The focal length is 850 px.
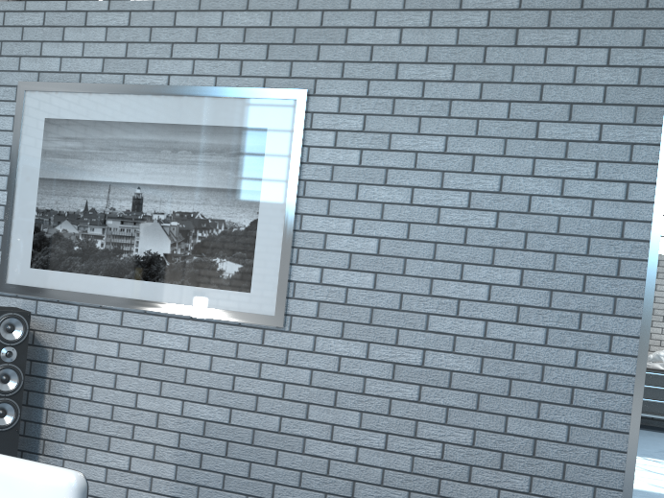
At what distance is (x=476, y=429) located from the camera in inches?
130

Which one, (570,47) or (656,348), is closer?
(570,47)

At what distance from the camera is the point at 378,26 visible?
356cm

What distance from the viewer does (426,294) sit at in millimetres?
3412

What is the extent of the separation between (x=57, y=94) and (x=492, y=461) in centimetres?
259

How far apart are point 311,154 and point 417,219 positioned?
1.79ft

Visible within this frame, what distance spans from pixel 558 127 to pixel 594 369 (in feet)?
3.07

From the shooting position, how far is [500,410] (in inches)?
129

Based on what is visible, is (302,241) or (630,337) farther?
(302,241)

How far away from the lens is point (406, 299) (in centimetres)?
344

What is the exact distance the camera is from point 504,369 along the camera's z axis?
3.29m

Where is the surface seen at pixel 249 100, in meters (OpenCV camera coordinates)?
(-0.36, -0.64, 3.72)

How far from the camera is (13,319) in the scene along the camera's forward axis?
147 inches

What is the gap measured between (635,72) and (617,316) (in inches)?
36.0

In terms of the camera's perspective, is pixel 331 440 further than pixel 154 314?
No

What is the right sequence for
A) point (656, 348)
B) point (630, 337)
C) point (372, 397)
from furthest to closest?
point (656, 348)
point (372, 397)
point (630, 337)

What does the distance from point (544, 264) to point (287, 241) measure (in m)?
1.07

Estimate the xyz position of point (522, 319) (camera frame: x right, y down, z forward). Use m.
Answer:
(0.74, 0.27, 3.28)

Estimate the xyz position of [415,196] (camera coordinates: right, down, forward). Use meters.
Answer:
(0.34, -0.21, 3.46)

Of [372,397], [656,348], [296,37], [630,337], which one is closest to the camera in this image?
[630,337]

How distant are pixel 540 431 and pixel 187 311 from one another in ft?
5.21

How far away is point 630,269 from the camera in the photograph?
3.16 metres

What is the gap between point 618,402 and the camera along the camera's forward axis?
313cm
